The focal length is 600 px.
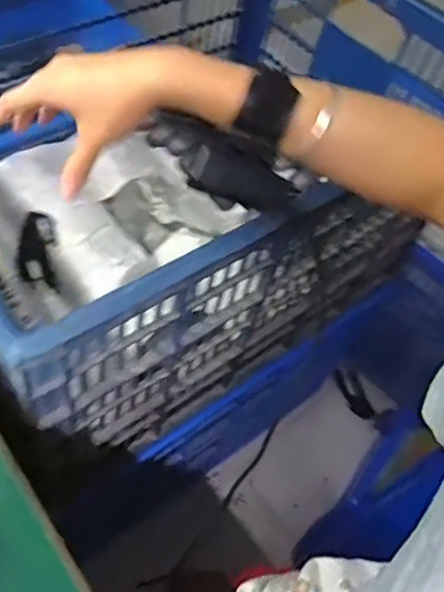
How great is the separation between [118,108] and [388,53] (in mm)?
582

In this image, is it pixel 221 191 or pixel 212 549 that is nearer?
pixel 221 191

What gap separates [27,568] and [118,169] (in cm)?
61.7

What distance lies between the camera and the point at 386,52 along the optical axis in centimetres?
81.8

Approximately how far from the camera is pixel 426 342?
114.8cm

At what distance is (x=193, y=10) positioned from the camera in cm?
86.3

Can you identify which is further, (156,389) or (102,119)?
(156,389)

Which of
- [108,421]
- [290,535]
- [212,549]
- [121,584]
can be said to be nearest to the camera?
[108,421]

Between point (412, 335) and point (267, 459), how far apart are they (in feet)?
1.204

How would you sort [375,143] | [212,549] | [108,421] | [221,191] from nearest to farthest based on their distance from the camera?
1. [375,143]
2. [221,191]
3. [108,421]
4. [212,549]

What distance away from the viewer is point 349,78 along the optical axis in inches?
36.75

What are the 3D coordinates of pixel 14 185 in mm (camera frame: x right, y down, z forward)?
(-299, -159, 827)

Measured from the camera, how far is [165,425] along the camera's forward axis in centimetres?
78.6

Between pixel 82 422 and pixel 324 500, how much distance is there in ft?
2.438

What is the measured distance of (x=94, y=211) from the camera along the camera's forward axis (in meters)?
0.818

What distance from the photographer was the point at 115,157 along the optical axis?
89.5 cm

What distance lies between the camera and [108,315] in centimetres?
45.1

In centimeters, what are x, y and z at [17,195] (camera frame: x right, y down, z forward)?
(-29.2, -14.4, 81.9)

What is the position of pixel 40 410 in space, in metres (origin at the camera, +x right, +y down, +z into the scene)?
(-0.159, 0.098, 0.528)

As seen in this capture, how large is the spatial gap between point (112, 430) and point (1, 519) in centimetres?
28.0

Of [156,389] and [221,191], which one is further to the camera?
[156,389]

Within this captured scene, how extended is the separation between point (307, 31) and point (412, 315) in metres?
0.532

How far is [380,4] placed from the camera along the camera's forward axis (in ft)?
2.534
